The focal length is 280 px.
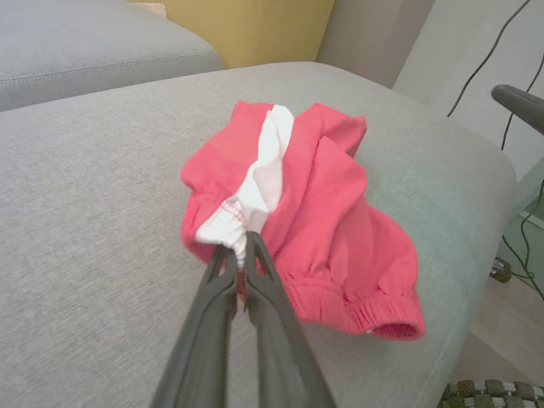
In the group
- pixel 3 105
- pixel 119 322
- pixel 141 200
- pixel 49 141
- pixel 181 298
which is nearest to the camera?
pixel 119 322

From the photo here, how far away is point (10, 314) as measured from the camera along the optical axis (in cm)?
13.1

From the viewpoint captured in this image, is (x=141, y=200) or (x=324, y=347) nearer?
(x=324, y=347)

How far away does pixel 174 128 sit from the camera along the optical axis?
0.957ft

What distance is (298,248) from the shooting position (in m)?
0.131

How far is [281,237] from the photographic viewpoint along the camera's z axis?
129 millimetres

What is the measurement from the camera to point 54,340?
0.130 metres

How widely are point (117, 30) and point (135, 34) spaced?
3.9 centimetres

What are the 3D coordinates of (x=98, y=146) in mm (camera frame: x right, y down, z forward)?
(-163, -55, 245)

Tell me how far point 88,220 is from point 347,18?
0.929m

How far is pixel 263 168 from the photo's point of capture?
0.137m

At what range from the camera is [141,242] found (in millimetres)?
184

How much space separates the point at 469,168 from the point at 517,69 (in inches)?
26.57

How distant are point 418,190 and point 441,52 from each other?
87.4cm

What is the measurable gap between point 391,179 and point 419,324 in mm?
210

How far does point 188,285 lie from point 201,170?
78mm

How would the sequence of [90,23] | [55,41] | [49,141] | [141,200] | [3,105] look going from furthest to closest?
[90,23]
[55,41]
[3,105]
[49,141]
[141,200]

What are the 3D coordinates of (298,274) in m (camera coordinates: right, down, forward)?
(0.011, 0.031, 0.121)

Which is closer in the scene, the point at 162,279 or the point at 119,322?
the point at 119,322

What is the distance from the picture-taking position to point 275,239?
126 mm

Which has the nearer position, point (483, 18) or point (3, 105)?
point (3, 105)

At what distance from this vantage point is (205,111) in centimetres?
33.6

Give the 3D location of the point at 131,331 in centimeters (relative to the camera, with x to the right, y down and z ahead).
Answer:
(-8.0, 7.2, 14.5)
